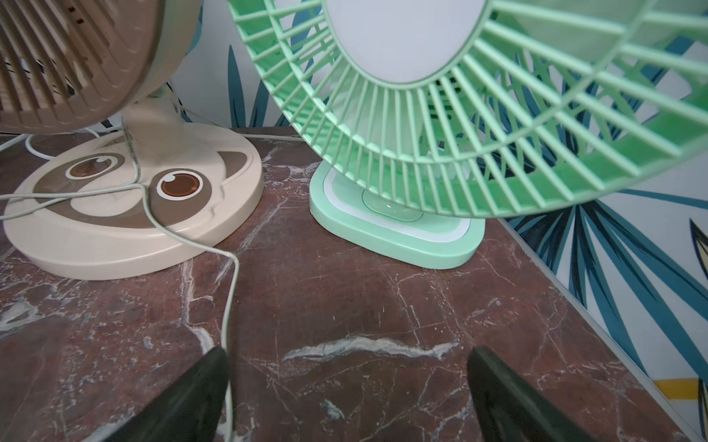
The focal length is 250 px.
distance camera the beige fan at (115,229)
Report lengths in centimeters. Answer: 20.3 centimeters
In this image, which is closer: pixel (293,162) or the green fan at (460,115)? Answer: the green fan at (460,115)
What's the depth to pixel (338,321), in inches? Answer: 7.7 inches
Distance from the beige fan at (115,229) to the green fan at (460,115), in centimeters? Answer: 26.1 centimeters
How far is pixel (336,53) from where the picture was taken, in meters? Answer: 0.117 meters
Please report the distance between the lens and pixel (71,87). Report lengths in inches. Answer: 5.4 inches
